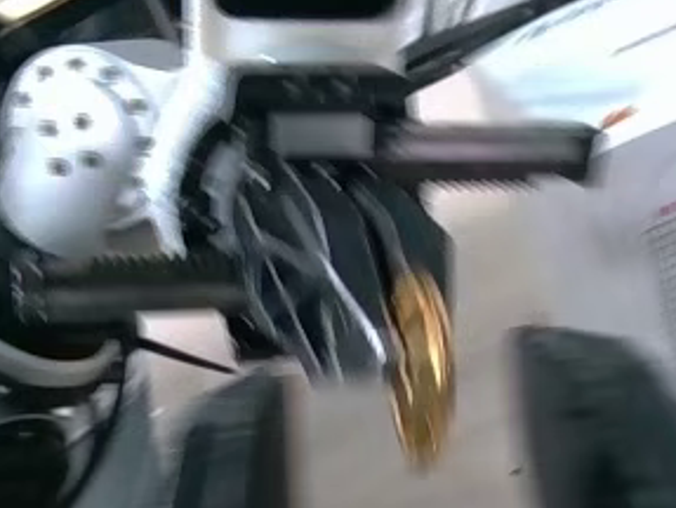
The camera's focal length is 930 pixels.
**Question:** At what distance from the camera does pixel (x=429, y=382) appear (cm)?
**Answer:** The camera is 12.4 centimetres from pixel (x=429, y=382).

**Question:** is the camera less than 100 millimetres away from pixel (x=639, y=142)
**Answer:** No.

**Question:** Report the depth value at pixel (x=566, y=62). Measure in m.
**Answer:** Its depth is about 0.342 metres.

